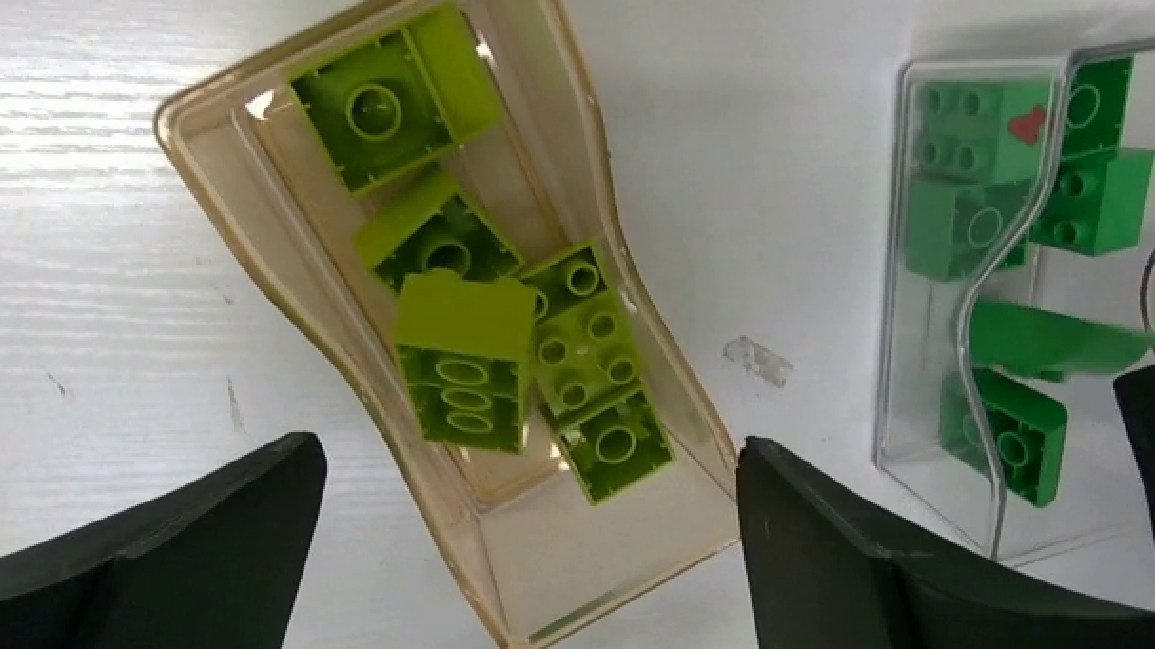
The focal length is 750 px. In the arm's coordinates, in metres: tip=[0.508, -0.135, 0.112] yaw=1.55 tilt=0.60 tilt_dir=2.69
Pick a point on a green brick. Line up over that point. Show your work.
Green brick: at (408, 92)
Where the gripper would land: (479, 387)
Offset right in the picture: about -0.011 m
Offset up in the picture: about 0.069 m
Picture right, in the arm's axes = (cos(yaw), sin(yaw)) = (cos(1.55), sin(1.55)) = (0.021, 1.000)
Picture up, in the arm's axes = (-sin(yaw), cos(yaw)) = (-1.000, 0.021)
Move = offset right * picture right + offset up * picture up = -0.011 * (0.021, 1.000) + 0.069 * (-1.000, 0.021) = (-0.069, -0.010) m
Target = tip + move = (0.508, -0.135) + (-0.069, -0.010) = (0.439, -0.145) m
Distance to move = sqrt((-0.069)^2 + (-0.010)^2) = 0.070 m
Lined up before the move (within 0.02 m)? 0.070 >= 0.02, so no
